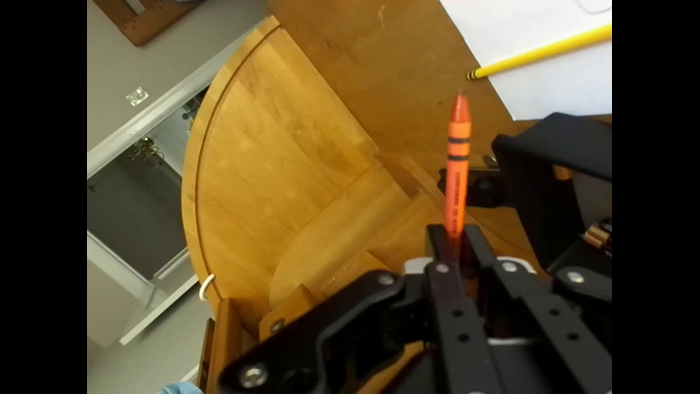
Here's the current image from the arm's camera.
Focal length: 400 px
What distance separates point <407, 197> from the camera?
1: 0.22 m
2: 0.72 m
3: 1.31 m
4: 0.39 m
2: 0.72 m
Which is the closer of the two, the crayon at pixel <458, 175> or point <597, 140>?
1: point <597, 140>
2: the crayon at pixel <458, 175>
2: the crayon at pixel <458, 175>
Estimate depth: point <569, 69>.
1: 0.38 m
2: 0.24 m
2: 0.24 m
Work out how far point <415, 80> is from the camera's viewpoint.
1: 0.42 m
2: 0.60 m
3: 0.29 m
1: 0.42 m
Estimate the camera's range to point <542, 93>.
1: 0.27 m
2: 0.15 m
1: 0.27 m
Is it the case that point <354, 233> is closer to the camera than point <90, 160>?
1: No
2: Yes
2: Yes
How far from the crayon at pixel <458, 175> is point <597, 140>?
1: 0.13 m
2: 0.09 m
1: 0.13 m
